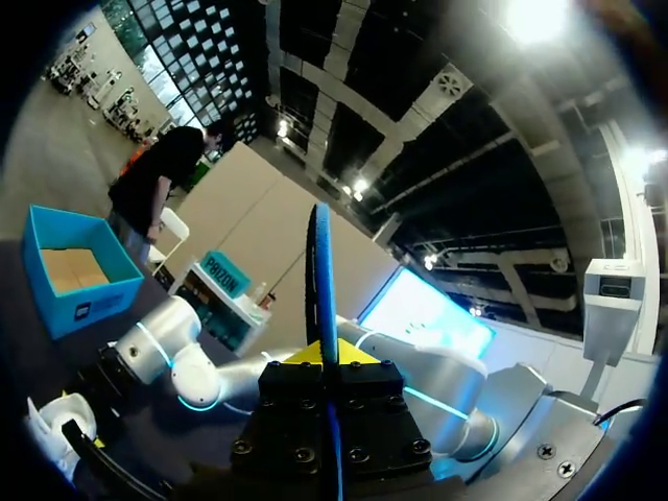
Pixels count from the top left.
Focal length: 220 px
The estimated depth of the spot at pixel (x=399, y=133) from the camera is five hundred twenty-six centimetres.
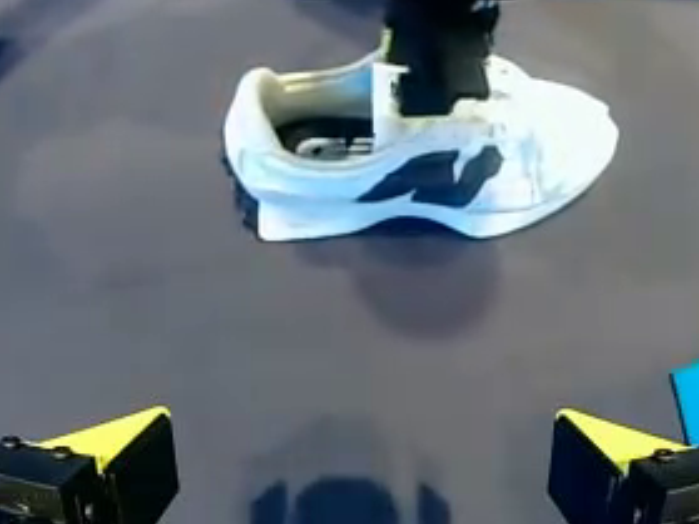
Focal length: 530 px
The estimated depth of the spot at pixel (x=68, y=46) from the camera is forty-four centimetres.
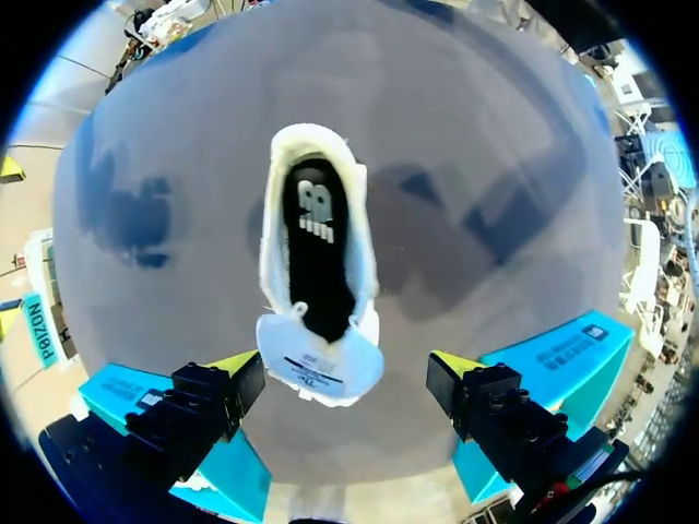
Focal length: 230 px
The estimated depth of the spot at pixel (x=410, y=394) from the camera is twenty-nine centimetres.
